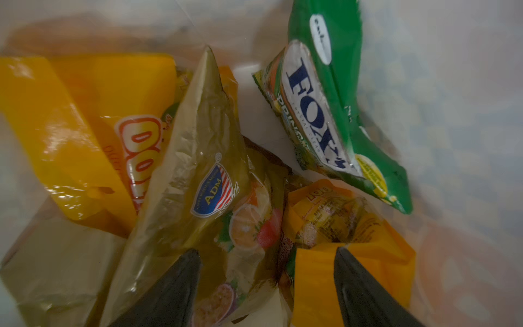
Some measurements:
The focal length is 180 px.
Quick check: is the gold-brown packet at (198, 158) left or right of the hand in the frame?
left
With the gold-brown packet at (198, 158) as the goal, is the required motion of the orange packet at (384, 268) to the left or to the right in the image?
left
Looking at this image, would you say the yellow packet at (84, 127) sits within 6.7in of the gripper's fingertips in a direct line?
yes
